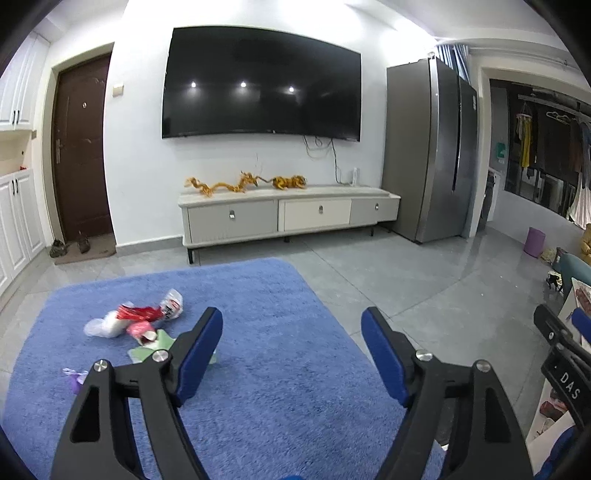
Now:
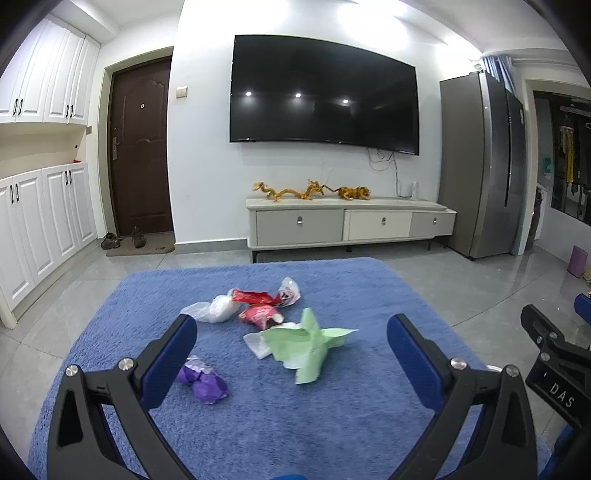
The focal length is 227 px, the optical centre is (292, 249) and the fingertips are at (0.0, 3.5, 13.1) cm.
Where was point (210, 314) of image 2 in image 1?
[103, 330]
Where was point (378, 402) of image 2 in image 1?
[242, 428]
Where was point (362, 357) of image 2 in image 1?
[233, 377]
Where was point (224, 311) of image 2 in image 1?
[113, 327]
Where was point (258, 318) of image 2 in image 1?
[136, 335]
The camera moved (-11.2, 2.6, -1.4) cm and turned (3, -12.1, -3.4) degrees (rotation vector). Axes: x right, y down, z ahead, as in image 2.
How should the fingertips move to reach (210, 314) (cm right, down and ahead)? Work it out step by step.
Same point in image 1: (103, 330)
Lens distortion: too large to triangulate
Depth: about 28.3 cm
Right of the camera: about -11.0 cm
Down from the camera: about 8.7 cm
From the fingertips = (right, down, depth) - fingertips = (-11.0, 8.7, 28.3) - (0.0, 3.5, 13.1) = (-11.0, 5.2, 15.2) cm
Between the fingers? no
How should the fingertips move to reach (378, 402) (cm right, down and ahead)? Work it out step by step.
Same point in image 1: (242, 428)
Lens distortion: too large to triangulate
Depth: about 17.8 cm
Right of the camera: about 8.7 cm
Down from the camera: about 15.5 cm
From the fingertips = (right, down, depth) - fingertips = (8.7, 15.5, 17.8) - (0.0, 3.5, 13.1) = (8.7, 12.0, 4.7) cm
Between the fingers? no
